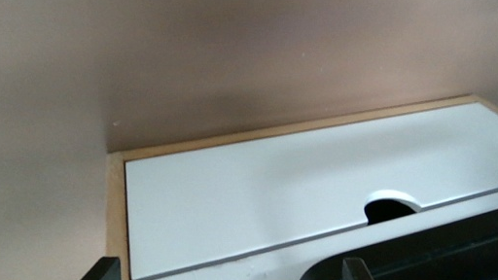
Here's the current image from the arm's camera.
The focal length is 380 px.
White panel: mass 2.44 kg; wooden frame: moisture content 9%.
How far is the spot @ (428, 261) in front of your fingers, counting only the direction they point?
Answer:
1.6 cm
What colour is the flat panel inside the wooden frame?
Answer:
White
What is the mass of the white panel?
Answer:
2.44 kg
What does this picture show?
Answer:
It shows a flat white panel with a rounded cutout, set in a light wooden frame on a brownish-grey surface.
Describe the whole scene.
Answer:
A white panel sits inside a thin wooden frame, with a dark rounded opening at its edge. Around it is a plain, slightly shiny brownish-grey surface. Along the bottom is a white strip with a large black area and dark parts that look like gripper tips.
Estimate how far the spot @ (428, 261) sits to the left or right of the gripper tips.
Answer:
Right by 9.3 cm
